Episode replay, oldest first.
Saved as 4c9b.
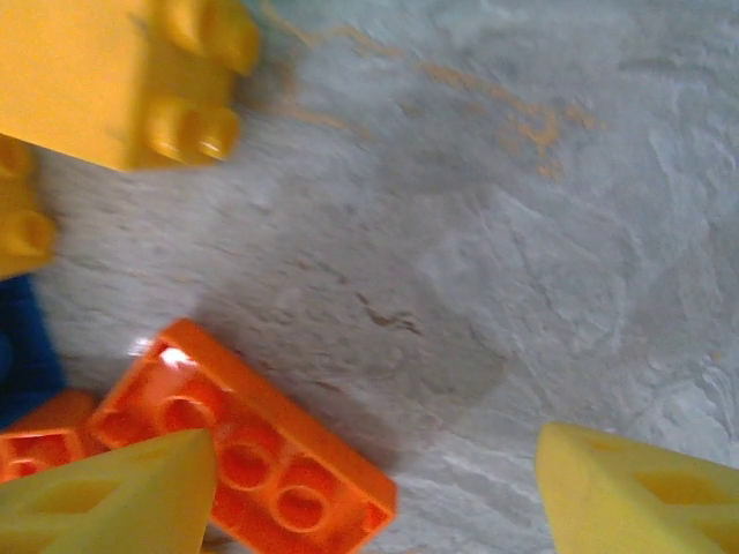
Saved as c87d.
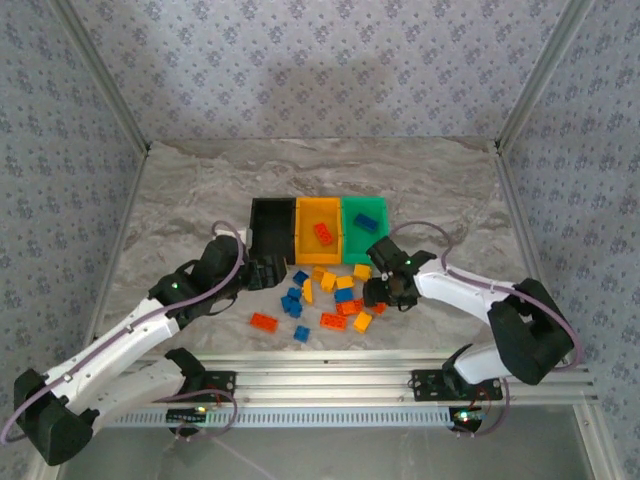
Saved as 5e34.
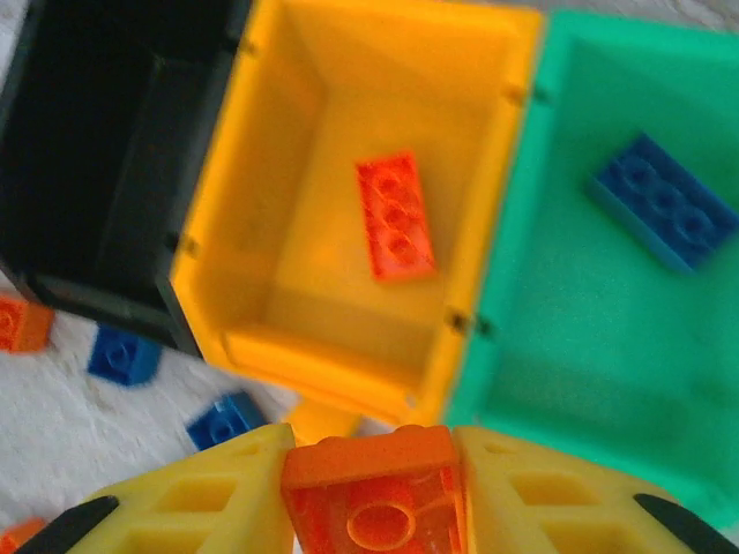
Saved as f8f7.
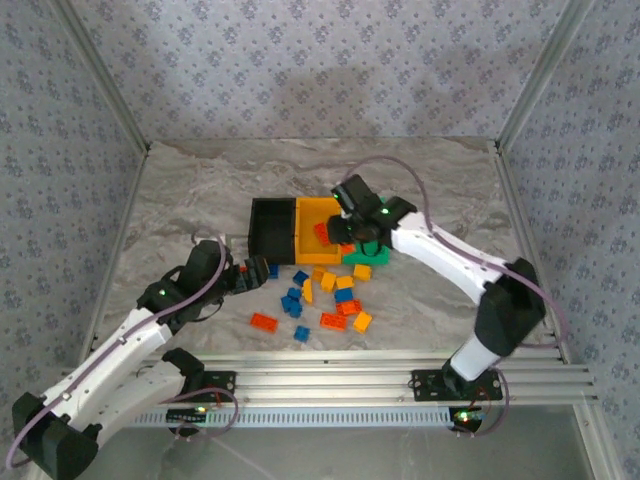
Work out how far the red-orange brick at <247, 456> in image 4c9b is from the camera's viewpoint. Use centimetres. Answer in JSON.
{"value_cm": 10.2}
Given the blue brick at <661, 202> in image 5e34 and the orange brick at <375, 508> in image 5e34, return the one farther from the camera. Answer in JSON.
{"value": "blue brick"}
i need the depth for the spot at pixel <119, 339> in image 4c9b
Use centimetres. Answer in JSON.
{"value_cm": 10.8}
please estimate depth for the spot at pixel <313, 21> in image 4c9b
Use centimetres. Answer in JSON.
{"value_cm": 8.6}
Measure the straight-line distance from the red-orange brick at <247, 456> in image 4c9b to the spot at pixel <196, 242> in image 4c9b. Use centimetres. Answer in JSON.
{"value_cm": 5.0}
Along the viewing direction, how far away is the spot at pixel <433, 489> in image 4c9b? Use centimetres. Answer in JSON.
{"value_cm": 11.0}
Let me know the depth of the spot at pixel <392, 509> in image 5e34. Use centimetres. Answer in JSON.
{"value_cm": 8.0}
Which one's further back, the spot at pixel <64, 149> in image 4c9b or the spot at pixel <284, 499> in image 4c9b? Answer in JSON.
{"value": "spot at pixel <284, 499> in image 4c9b"}
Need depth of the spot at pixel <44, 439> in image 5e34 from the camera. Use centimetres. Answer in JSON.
{"value_cm": 28.5}
